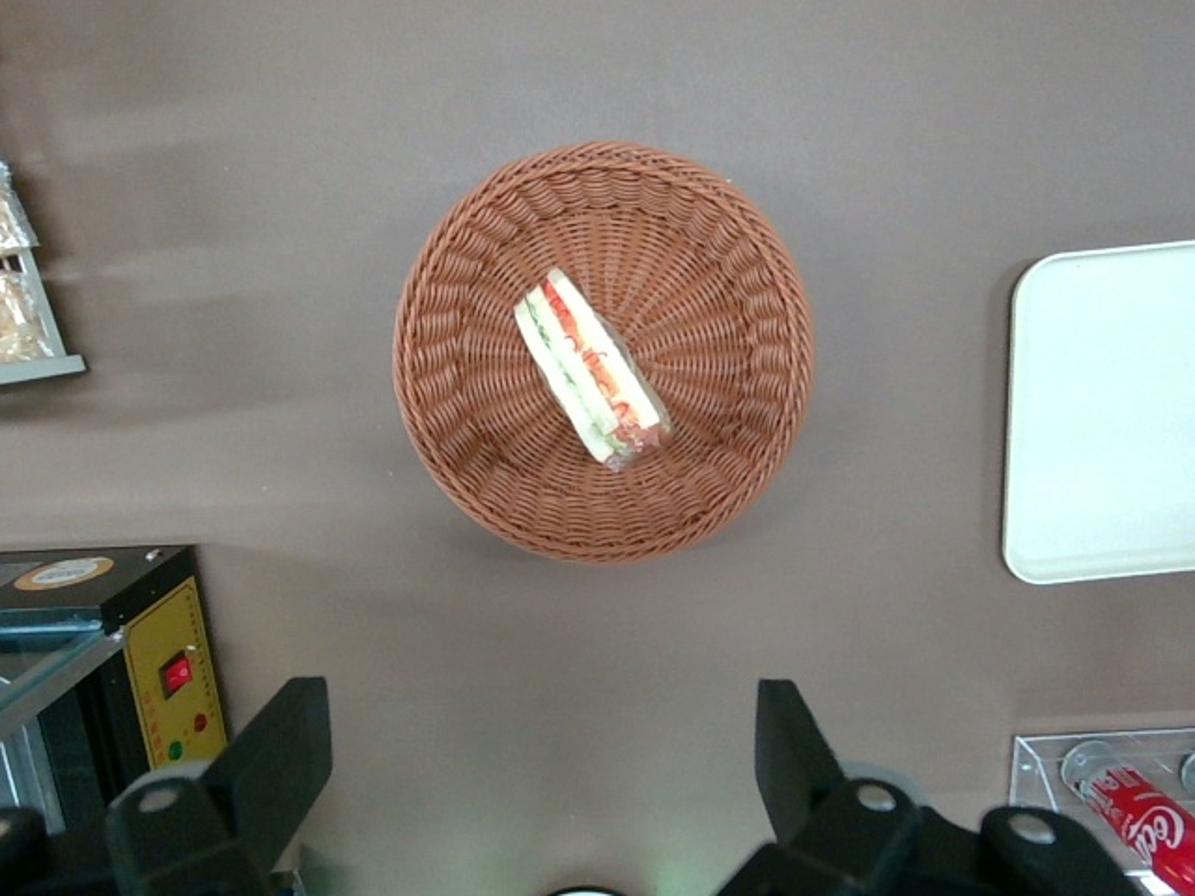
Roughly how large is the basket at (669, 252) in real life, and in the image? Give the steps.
Physical size ≈ 29.1 cm
Edges: (603, 142), (603, 562)
Apparent size = 562 - 142 = 420 px
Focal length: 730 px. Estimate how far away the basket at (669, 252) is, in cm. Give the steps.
Distance from the camera = focal length · physical size / apparent size = 730 · 29.1 / 420 = 50.6 cm
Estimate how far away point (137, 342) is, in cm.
55.5
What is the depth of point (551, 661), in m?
0.622
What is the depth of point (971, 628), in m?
0.614
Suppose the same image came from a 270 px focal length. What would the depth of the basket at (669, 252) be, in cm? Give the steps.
Distance from the camera = focal length · physical size / apparent size = 270 · 29.1 / 420 = 18.7 cm
